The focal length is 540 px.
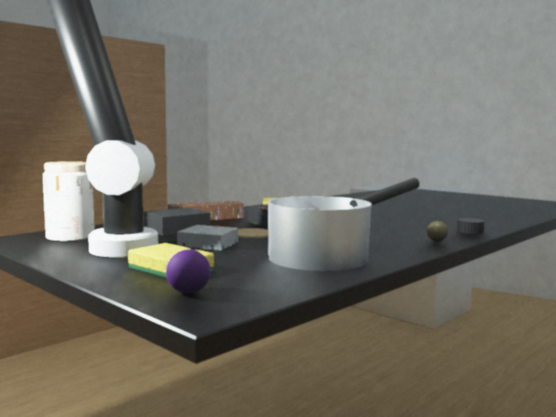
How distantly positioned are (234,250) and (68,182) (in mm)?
334

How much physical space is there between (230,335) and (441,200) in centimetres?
129.0

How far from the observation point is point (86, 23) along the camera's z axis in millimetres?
872

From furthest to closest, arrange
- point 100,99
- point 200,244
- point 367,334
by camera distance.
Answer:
point 367,334, point 200,244, point 100,99

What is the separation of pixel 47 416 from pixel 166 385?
41.1cm

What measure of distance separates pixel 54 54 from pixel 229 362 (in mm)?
1454

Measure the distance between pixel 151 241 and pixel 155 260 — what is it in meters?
0.136

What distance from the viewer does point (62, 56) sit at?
7.400ft

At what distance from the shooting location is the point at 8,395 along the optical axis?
190.5cm

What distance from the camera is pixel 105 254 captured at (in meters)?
0.891

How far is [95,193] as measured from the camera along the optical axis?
7.973ft

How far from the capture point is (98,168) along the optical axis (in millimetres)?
880

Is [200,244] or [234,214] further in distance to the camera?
[234,214]

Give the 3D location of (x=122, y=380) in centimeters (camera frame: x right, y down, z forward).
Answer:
(-58.5, 64.4, 203.5)

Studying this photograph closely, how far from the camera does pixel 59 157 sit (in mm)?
2293

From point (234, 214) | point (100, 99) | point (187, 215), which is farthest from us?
point (234, 214)

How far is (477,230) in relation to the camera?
115.5 centimetres

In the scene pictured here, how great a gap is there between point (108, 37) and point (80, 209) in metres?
1.620

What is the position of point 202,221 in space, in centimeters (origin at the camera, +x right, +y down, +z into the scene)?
(-15.8, 2.6, 114.0)

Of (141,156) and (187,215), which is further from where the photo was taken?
(187,215)

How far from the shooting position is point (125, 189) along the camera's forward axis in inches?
34.76

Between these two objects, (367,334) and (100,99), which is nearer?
(100,99)

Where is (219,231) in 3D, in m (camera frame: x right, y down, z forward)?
(-0.107, 0.042, 0.993)
